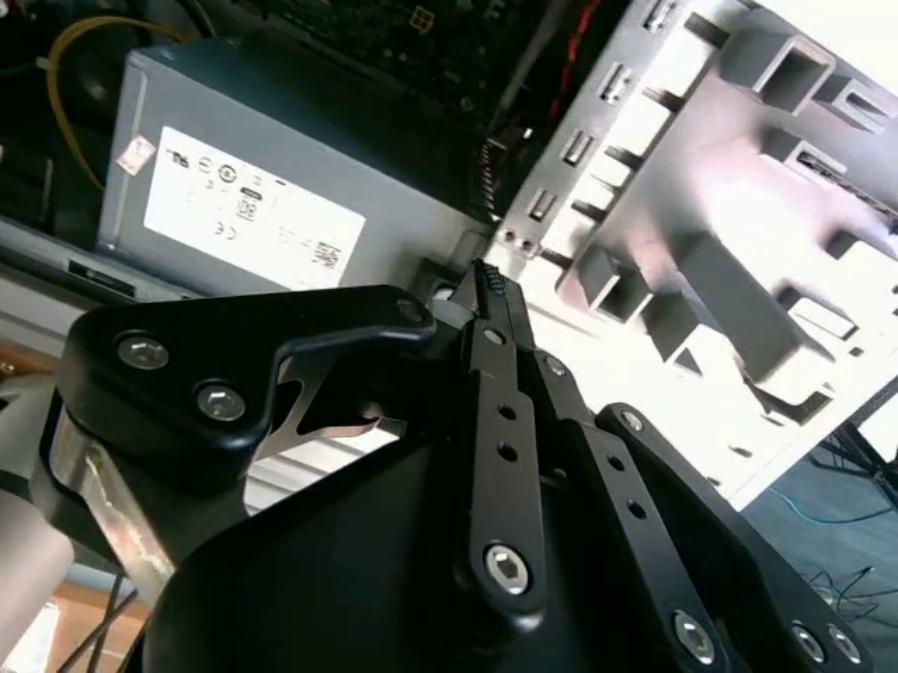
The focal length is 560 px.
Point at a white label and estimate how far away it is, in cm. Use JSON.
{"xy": [222, 206], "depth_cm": 21.2}
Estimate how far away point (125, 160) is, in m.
0.204
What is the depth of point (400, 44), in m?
0.307
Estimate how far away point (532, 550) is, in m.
0.069
